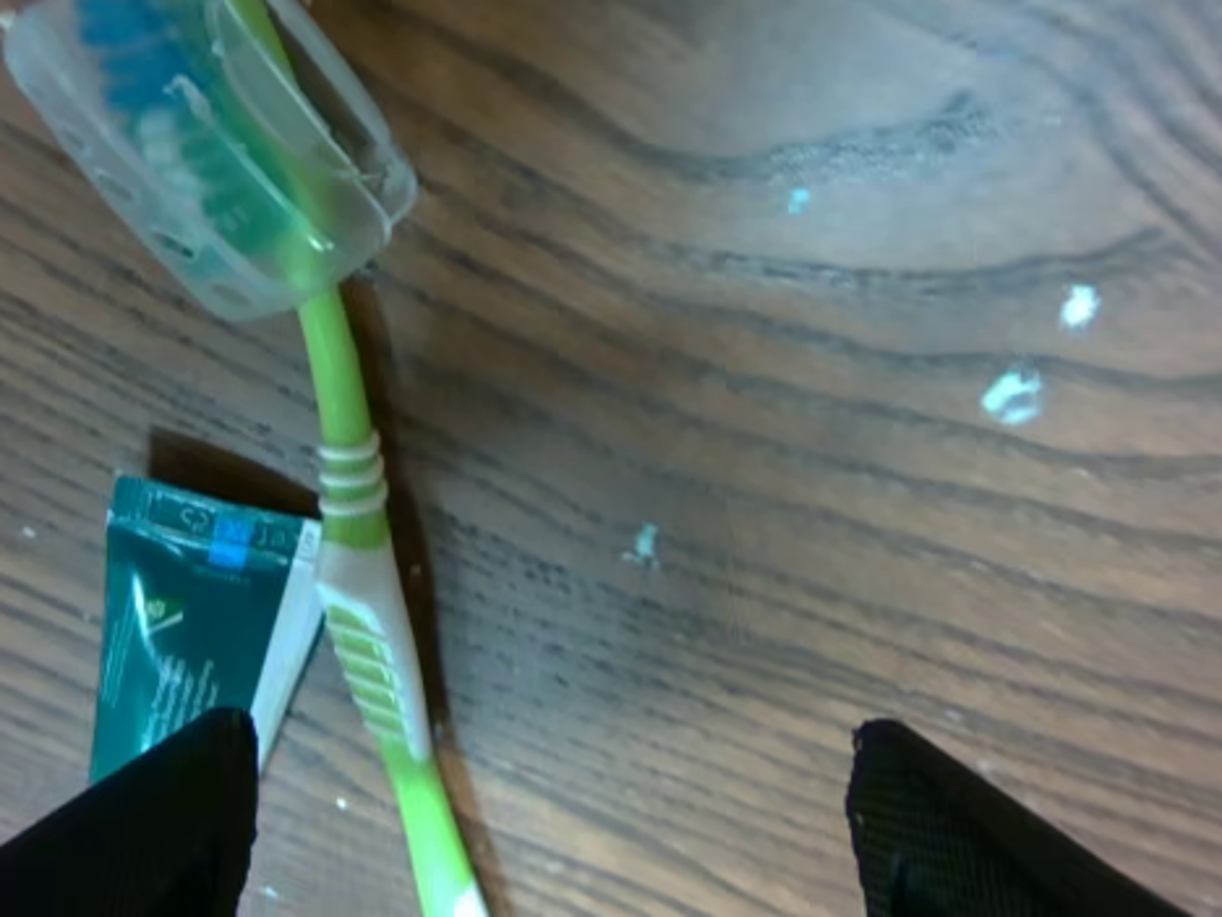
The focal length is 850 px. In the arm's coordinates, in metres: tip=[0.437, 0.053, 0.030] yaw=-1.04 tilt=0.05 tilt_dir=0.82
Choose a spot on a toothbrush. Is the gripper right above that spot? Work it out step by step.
Toothbrush: at (137, 16)
Going straight down, the gripper lands at: (560, 566)
Error right in the image ≈ -0.043 m
Error up in the image ≈ 0.074 m
Image right, in the arm's axes = (cos(yaw), sin(yaw)) = (cos(-1.04), sin(-1.04)) = (0.506, -0.862)
Image up, in the arm's axes = (-sin(yaw), cos(yaw)) = (0.862, 0.506)
Move = error right · image right + error up · image up = -0.043 · (0.506, -0.862) + 0.074 · (0.862, 0.506) = (0.042, 0.075) m
Target = tip + move = (0.437, 0.053) + (0.042, 0.075) = (0.479, 0.128) m
Length of the move = √(0.042² + 0.075²) = 0.086 m
Lined up (within 0.02 m)? 0.086 ≥ 0.02, so no
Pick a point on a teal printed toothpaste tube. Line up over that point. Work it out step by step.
Teal printed toothpaste tube: at (212, 607)
Going straight down, the gripper lands at: (560, 566)
Error right in the image ≈ -0.051 m
Error up in the image ≈ -0.002 m
Image right, in the arm's axes = (cos(yaw), sin(yaw)) = (cos(-1.04), sin(-1.04)) = (0.506, -0.862)
Image up, in the arm's axes = (-sin(yaw), cos(yaw)) = (0.862, 0.506)
Move = error right · image right + error up · image up = -0.051 · (0.506, -0.862) + (-0.002) · (0.862, 0.506) = (-0.028, 0.043) m
Target = tip + move = (0.437, 0.053) + (-0.028, 0.043) = (0.409, 0.096) m
Length of the move = √((-0.028)² + 0.043²) = 0.051 m
Lined up before the move (within 0.02 m)? 0.051 ≥ 0.02, so no
